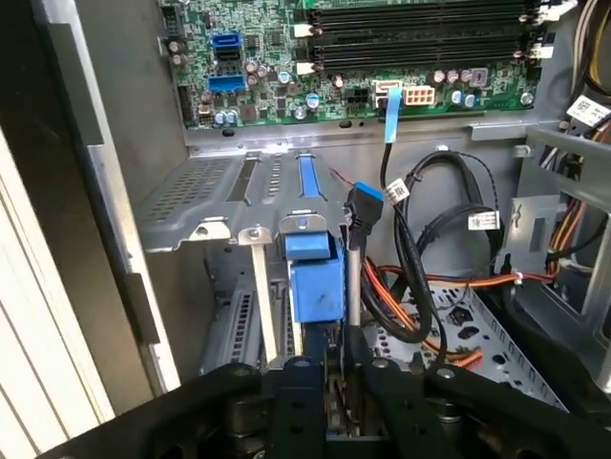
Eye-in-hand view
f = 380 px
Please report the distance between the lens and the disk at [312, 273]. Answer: It's 14.9 centimetres away.
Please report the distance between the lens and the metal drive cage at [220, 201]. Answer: It's 18.0 centimetres away.
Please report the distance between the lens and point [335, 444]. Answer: It's 8.1 centimetres away.
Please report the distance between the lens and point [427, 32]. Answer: It's 23.9 centimetres away.
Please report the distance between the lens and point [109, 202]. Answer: It's 12.2 centimetres away.
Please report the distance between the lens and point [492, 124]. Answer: It's 27.7 centimetres away.
